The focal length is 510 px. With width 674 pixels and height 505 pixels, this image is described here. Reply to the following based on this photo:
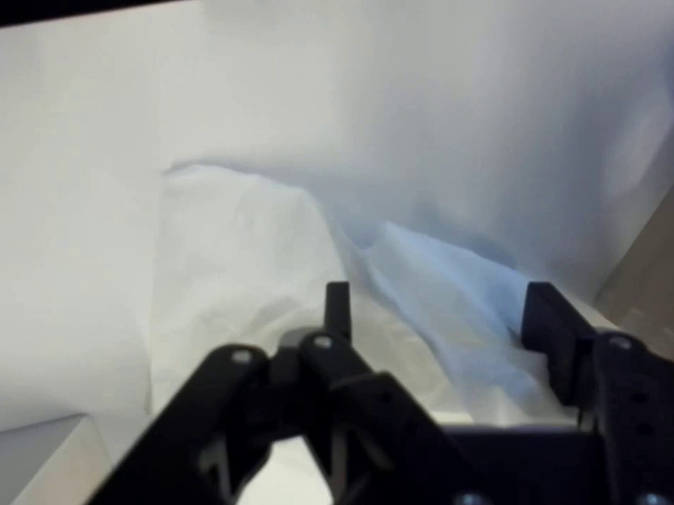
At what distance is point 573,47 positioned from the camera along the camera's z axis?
18.1cm

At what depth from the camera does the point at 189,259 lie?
0.191m

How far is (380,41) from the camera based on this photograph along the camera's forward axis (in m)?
0.178

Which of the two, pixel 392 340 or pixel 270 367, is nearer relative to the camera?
pixel 270 367

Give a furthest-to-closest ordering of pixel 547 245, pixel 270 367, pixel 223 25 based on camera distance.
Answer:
pixel 547 245 → pixel 223 25 → pixel 270 367

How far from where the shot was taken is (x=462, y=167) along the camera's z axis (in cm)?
19.0

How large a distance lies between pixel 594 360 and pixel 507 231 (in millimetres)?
87

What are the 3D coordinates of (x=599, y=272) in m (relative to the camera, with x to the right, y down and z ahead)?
(0.104, 0.008, 0.203)

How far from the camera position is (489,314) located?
0.185m

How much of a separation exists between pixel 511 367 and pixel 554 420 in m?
0.024

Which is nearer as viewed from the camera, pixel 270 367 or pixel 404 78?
pixel 270 367

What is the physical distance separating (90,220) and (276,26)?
3.82 inches

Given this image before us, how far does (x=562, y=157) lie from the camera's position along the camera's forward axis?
0.190m

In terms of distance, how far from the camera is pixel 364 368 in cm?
11.1

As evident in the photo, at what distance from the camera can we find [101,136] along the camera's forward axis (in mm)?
184

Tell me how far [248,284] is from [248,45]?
84 mm

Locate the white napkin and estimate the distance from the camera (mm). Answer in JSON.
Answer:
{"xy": [239, 232], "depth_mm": 187}

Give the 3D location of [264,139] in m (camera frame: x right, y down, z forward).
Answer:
(-0.026, -0.041, 0.185)
